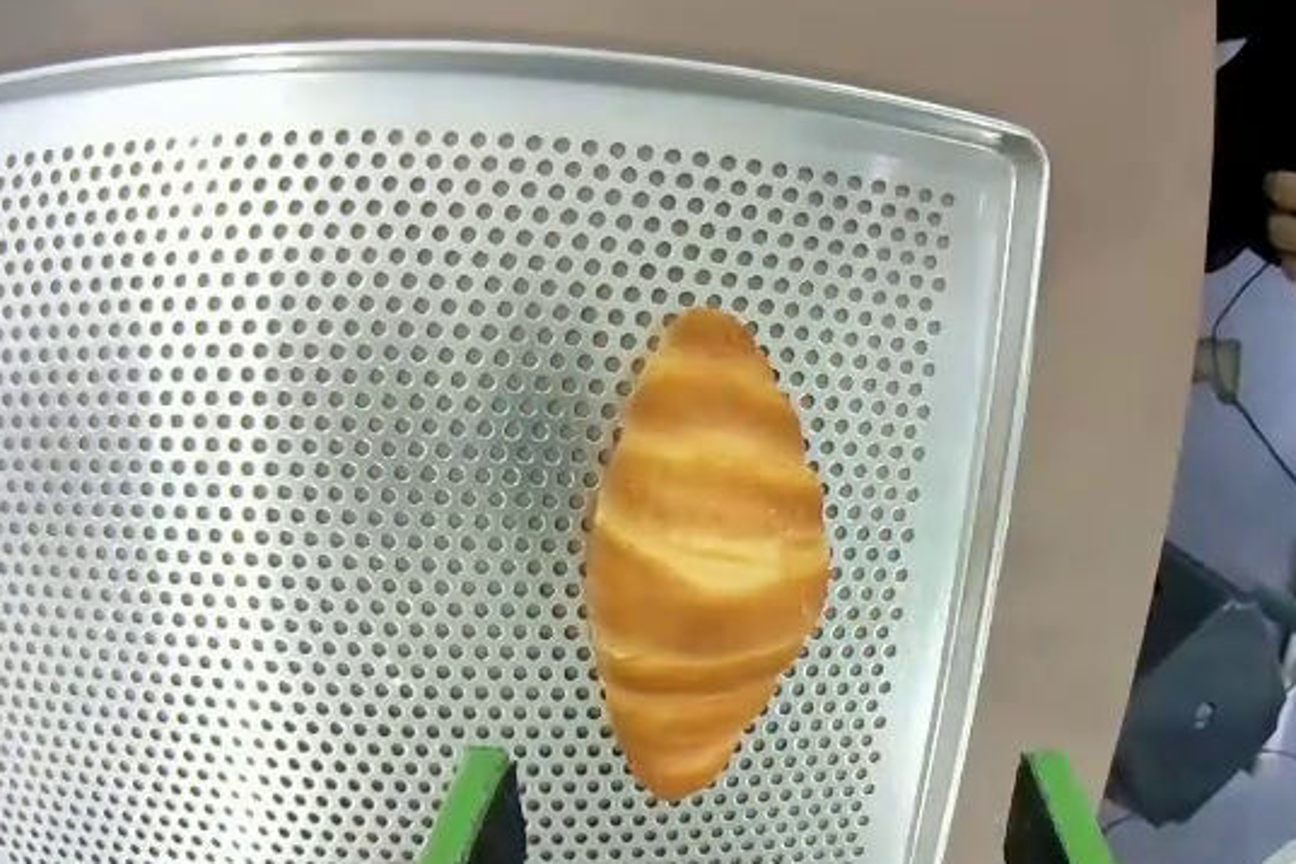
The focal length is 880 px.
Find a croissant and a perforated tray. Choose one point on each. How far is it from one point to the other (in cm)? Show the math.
Croissant: pixel (703, 549), depth ~ 22.2 cm
Perforated tray: pixel (278, 295), depth ~ 22.0 cm
Offset across the image ~ 14.4 cm
Depth offset = 22.2 - 22.0 = 0.2 cm
Total distance = sqrt(offset across the image**2 + depth offset**2) = sqrt(14.4**2 + 0.2**2) = 14.4 cm
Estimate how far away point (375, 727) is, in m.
0.258
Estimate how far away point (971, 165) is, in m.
0.262
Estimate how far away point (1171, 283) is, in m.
0.293
